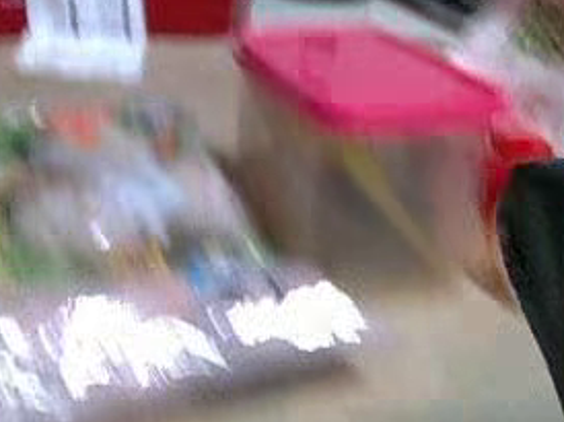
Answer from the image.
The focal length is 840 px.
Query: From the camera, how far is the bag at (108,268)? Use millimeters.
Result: 231 millimeters.
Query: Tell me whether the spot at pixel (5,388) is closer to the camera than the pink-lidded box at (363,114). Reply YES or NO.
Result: YES.
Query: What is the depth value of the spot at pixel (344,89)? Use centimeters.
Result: 25.5 centimeters.
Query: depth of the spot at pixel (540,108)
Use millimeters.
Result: 271 millimeters.
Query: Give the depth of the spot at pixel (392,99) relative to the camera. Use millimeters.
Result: 254 millimeters.
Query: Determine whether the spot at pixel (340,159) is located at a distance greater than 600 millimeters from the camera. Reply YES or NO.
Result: NO.
